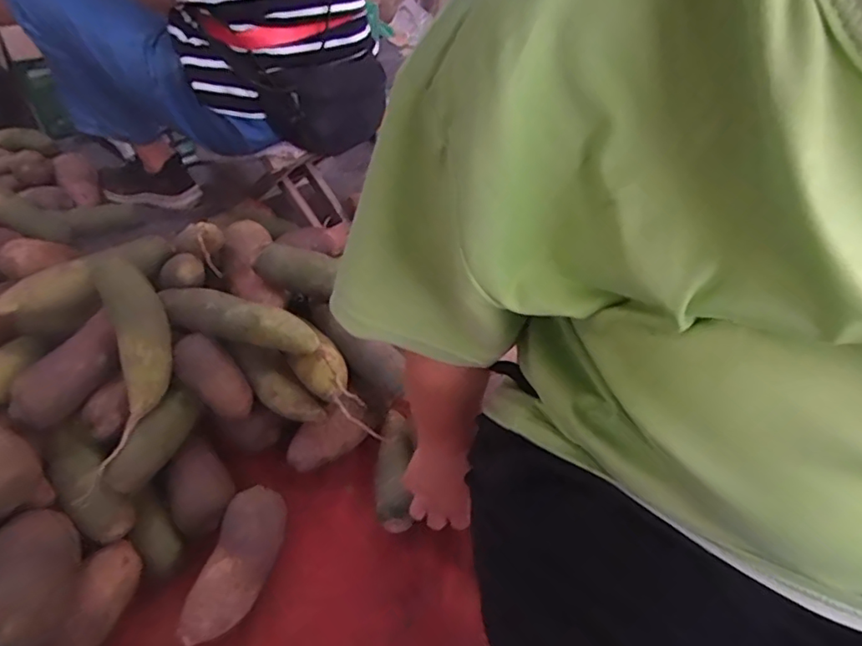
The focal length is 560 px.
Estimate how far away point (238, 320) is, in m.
0.663
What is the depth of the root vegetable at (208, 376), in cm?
68.8
